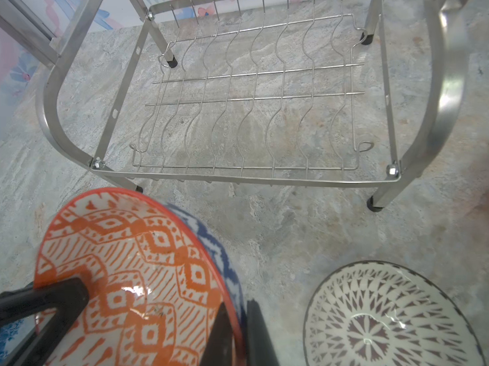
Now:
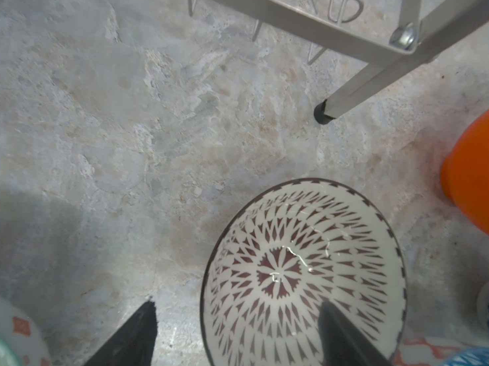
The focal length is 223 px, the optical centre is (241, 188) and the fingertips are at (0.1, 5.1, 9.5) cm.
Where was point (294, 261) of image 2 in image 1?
[378, 327]
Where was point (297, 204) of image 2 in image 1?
[363, 278]
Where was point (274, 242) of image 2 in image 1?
[356, 311]
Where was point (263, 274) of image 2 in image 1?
[353, 338]
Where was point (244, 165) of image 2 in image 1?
[321, 253]
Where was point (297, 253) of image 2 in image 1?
[379, 319]
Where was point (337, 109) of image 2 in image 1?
[384, 199]
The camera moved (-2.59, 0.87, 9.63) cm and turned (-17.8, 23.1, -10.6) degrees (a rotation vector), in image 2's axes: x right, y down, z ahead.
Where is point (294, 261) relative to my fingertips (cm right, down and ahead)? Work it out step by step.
Match in image 1: (378, 327)
Lens distortion: small, but non-square pixels can throw off triangulation
Depth: about 16.8 cm
Right of the camera: about 4.0 cm
Down from the camera: about 5.2 cm
From the fingertips = (right, down, depth) - fingertips = (4.0, 5.2, 16.8) - (0.1, 5.1, 9.5) = (3.9, 0.1, 7.3) cm
Between the fingers? no
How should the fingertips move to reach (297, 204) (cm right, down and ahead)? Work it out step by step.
Match in image 1: (363, 278)
Lens distortion: small
Without the rotation = (363, 278) rotated by (17.8, -23.1, 10.6) degrees = (249, 208)
Parallax in x = 249 - 297 = -48 px
Pixels from centre = 249 - 241 = 8 px
Depth = (focal length * move right - pixels from centre * move ahead) / parallax = (223 * (-2.59) - 8 * 9.63) / (-48) = (-577.57 - 77.04) / (-48) = -654.61 / (-48) = 13.6 cm
Right of the camera = (x - centre x) * depth / focal length = (297 - 241) * 13.6 / 223 = 3.4 cm
Down from the camera = (y - centre y) * depth / focal length = (204 - 188) * 13.6 / 223 = 1.0 cm
From the fingertips = (right, down, depth) - fingertips = (3.4, 1.0, 13.6) - (0.1, 5.1, 9.5) = (3.3, -4.1, 4.1) cm
Between the fingers? no
